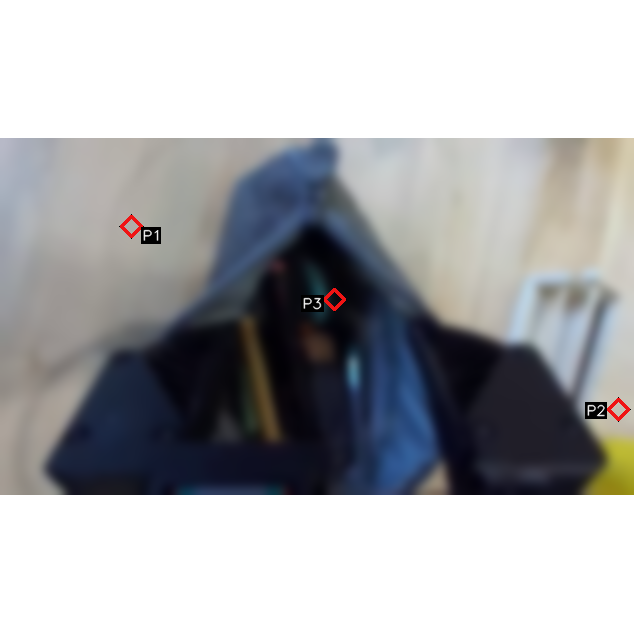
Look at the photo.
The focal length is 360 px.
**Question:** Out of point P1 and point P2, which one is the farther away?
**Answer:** point P2

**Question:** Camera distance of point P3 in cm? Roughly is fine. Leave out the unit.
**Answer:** 24

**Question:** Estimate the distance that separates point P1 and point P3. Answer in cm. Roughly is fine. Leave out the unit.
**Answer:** 14

